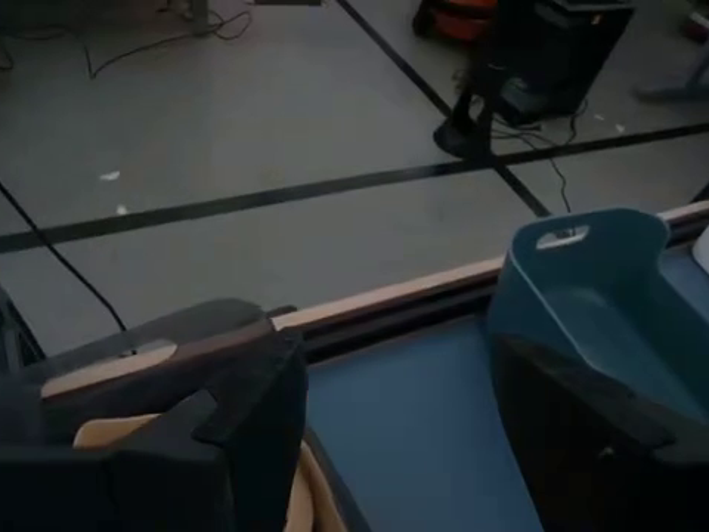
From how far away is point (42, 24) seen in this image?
2.159m

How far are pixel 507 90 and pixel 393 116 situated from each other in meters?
0.613

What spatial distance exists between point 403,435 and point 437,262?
1.357m

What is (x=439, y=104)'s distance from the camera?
2320 mm

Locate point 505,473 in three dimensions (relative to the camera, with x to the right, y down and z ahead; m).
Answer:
(0.088, 0.121, 0.275)

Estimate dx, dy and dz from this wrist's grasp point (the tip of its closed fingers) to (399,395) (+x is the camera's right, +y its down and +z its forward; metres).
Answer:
(0.017, 0.061, 0.189)

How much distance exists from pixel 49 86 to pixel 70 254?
92.9 cm

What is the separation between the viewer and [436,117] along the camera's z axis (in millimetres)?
2244

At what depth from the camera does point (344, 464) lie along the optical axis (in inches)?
10.40

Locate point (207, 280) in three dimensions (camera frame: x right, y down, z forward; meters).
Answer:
(-0.430, 0.041, 1.404)

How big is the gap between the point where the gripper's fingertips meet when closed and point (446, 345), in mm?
228

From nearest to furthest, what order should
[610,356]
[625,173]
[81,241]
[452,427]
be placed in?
[452,427], [610,356], [81,241], [625,173]

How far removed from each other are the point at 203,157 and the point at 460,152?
3.481 ft

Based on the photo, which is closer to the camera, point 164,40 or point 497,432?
point 497,432

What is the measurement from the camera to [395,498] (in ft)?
0.842

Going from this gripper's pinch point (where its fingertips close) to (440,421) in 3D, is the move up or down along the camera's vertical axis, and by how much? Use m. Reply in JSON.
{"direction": "down", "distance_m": 0.075}

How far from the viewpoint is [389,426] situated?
0.928ft

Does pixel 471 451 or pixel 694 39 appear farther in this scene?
pixel 694 39

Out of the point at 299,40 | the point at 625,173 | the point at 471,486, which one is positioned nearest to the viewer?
the point at 471,486

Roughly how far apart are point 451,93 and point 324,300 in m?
1.503

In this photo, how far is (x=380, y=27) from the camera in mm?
2805

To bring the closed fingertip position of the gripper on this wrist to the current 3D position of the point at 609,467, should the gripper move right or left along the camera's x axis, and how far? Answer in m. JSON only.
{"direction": "right", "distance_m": 0.024}

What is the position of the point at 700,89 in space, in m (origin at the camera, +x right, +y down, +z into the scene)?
(2.100, -1.070, 2.854)

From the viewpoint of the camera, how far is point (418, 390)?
0.991ft

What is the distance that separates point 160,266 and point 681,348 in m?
1.339

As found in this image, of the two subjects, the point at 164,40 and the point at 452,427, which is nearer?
the point at 452,427

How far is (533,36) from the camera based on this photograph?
2.038 meters
